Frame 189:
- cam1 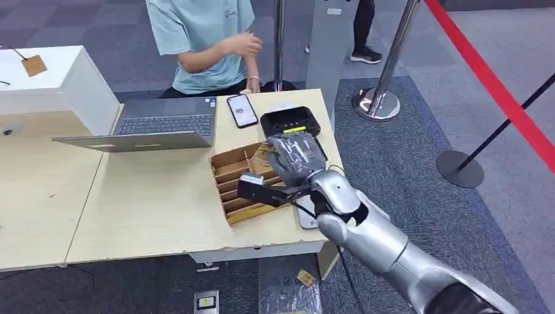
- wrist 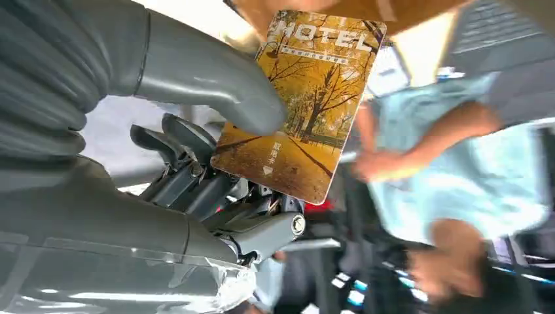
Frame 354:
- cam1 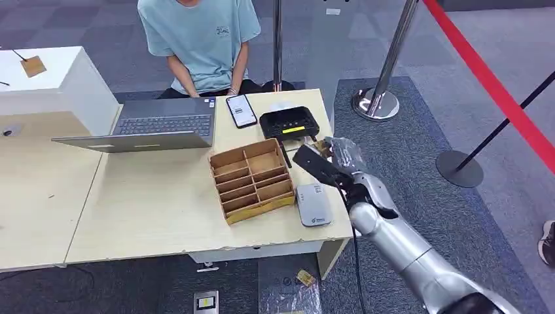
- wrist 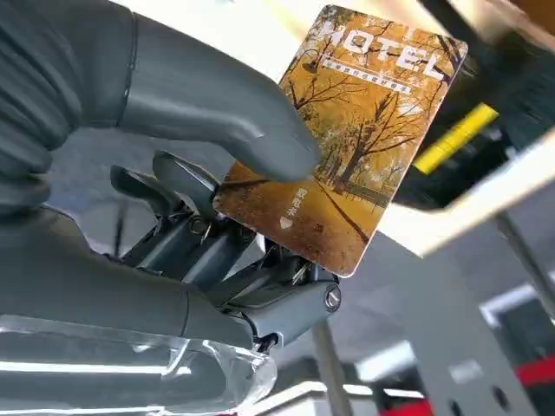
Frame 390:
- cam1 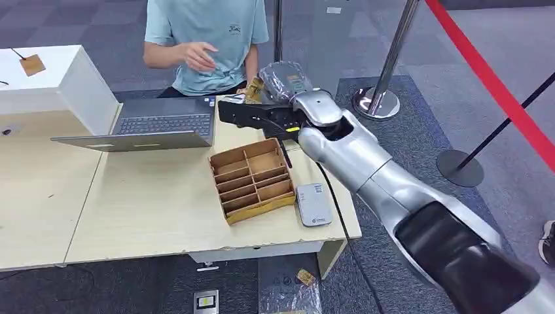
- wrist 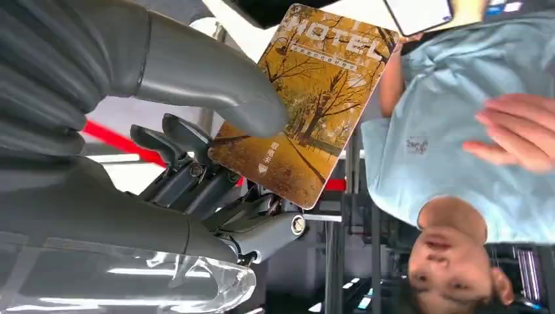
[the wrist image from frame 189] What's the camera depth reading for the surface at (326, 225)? 117.5 cm
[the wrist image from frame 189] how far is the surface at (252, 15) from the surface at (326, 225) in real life 102.8 cm
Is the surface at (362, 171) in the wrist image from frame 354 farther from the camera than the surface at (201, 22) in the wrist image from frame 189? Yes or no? no
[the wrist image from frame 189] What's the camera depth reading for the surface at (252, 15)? 25.8 cm
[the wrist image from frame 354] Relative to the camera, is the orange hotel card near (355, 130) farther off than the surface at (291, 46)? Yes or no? no
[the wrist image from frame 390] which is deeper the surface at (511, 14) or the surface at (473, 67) the surface at (473, 67)
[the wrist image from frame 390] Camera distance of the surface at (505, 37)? 50.2 cm
